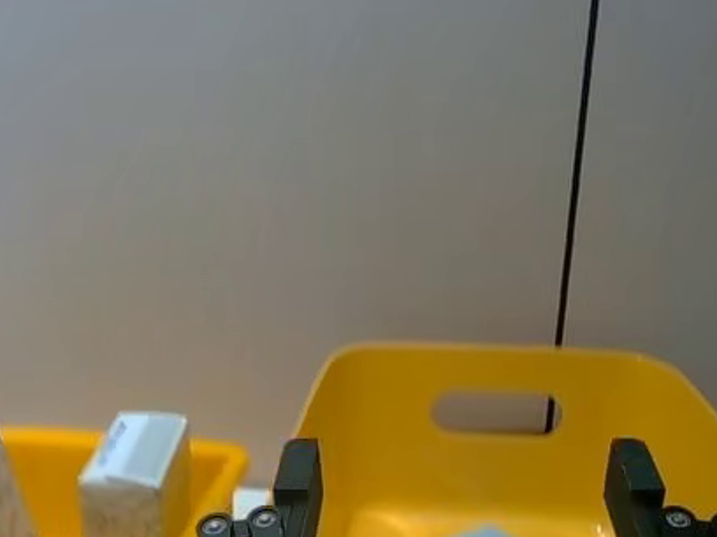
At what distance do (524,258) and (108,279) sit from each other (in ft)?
0.842

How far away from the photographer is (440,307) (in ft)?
1.369

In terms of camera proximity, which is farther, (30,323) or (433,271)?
(30,323)

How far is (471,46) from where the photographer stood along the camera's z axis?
37.4 cm

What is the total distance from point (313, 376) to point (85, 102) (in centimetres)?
20.8

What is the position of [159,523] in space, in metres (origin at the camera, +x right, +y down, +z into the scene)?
(-0.087, 0.113, 0.304)

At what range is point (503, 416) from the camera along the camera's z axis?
43.0cm

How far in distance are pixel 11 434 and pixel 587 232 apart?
348 mm

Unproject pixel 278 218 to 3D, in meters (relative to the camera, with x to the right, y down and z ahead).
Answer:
(-0.046, -0.029, 0.417)

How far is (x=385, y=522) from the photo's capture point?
0.428 m

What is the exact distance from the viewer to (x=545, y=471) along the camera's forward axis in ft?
1.375

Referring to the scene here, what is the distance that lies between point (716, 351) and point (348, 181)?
0.797 ft

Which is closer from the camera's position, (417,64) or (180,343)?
(417,64)

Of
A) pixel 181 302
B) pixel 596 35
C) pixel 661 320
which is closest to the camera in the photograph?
pixel 596 35

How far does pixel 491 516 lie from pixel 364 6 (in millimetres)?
312

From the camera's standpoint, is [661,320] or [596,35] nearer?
[596,35]

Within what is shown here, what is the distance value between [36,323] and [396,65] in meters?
0.283

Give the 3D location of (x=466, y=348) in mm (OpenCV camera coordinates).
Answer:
(65, 48, 408)

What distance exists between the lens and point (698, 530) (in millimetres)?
138

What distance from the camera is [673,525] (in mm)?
139

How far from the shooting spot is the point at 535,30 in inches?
14.42

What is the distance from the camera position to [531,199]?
39.1cm

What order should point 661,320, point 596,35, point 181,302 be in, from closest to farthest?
point 596,35, point 661,320, point 181,302
